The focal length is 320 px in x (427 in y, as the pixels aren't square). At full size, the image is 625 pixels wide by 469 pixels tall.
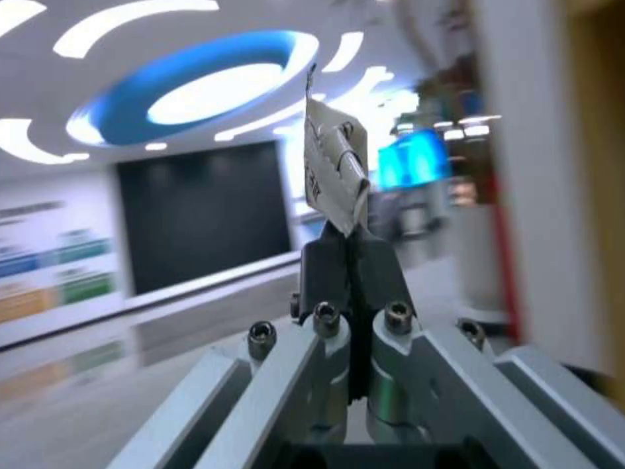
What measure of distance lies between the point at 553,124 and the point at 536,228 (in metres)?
0.26

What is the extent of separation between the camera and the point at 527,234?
1.09m

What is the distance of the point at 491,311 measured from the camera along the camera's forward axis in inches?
60.12

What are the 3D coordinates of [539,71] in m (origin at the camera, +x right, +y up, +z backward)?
(0.692, 0.373, -0.970)

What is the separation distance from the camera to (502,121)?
1099 mm

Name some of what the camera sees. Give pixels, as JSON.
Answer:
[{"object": "crumpled white paper scrap", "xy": [332, 171]}]

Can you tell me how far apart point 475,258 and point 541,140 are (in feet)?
2.09

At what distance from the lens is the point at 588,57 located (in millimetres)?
361

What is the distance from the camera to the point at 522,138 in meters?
1.05

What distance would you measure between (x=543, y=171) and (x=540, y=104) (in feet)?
0.51

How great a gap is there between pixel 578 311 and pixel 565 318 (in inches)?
1.77

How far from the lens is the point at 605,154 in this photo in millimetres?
369

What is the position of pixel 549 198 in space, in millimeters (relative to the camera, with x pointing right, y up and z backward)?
(750, 86, -1012)

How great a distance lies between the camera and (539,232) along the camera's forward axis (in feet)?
3.46

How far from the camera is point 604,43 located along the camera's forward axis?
362 millimetres
